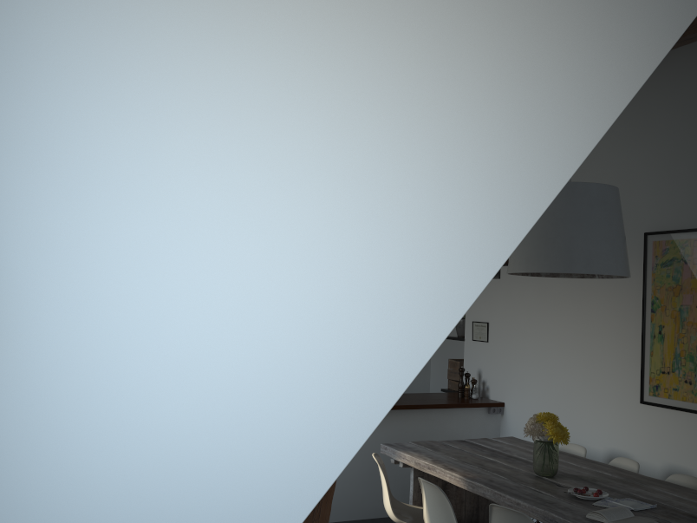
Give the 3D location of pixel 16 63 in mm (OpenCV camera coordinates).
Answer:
(-433, -258, 1015)

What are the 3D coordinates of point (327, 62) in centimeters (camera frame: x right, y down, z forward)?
(-3, -31, 120)

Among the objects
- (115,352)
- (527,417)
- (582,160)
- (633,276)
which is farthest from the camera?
(527,417)

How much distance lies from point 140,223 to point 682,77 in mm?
4928

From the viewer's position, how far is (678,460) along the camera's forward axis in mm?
4967

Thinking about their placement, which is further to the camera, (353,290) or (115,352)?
(353,290)

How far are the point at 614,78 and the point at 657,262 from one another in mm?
4089

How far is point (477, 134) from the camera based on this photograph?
1315 millimetres

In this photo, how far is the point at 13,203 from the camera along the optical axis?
3.30ft

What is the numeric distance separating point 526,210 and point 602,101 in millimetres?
273

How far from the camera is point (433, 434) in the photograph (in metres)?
6.44

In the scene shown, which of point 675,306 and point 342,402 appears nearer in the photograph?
point 342,402

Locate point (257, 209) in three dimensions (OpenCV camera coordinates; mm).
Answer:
(-136, -77, 1145)

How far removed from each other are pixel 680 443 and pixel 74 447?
477 cm

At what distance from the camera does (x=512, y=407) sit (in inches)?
259

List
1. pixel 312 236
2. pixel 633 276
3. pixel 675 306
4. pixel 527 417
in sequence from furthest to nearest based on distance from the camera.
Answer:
pixel 527 417, pixel 633 276, pixel 675 306, pixel 312 236

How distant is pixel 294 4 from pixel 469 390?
236 inches

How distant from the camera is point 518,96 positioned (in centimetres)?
135

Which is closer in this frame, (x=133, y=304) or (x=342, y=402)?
(x=133, y=304)

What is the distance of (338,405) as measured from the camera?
119 centimetres

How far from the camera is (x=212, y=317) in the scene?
1113 mm

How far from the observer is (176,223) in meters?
1.09

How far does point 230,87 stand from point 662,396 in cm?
471
